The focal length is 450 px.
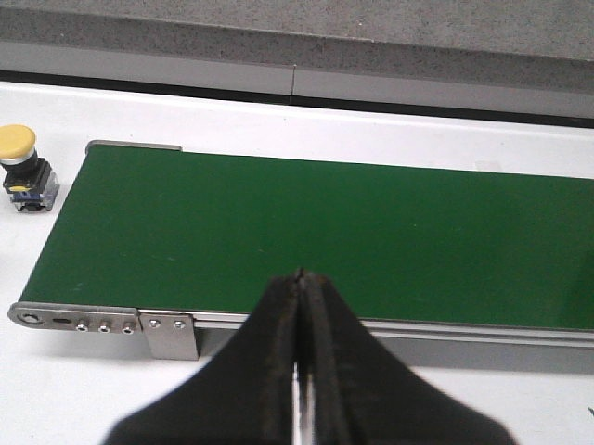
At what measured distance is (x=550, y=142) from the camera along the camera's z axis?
550 millimetres

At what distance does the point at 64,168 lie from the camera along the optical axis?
45.4cm

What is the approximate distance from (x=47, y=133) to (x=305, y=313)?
477 millimetres

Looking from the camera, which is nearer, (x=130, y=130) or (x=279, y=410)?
(x=279, y=410)

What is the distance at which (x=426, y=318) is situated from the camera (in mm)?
304

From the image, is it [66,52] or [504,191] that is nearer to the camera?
[504,191]

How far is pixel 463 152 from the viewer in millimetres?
522

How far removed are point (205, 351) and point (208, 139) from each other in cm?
24.2

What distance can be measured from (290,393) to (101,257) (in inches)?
10.77

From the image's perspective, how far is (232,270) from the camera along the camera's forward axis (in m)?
0.316

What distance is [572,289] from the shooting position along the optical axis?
0.329m

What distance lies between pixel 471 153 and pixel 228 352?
1.631 ft

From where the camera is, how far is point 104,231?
32.9 cm

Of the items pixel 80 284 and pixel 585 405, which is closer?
pixel 80 284

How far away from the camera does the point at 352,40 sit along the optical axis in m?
0.483

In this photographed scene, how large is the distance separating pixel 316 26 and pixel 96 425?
0.415 metres

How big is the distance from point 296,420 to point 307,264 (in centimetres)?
17.0

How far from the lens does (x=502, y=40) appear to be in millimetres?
507

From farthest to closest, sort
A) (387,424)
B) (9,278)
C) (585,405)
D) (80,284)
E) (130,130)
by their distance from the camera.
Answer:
1. (130,130)
2. (9,278)
3. (585,405)
4. (80,284)
5. (387,424)

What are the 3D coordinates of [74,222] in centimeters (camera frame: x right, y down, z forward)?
(-16.1, 1.5, 33.1)

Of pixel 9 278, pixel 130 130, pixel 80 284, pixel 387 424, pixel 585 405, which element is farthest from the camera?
pixel 130 130

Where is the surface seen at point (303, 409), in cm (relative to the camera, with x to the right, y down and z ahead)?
(0.1, 4.3, 9.4)

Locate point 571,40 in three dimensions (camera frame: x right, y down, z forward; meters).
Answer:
(0.311, -0.184, 0.522)
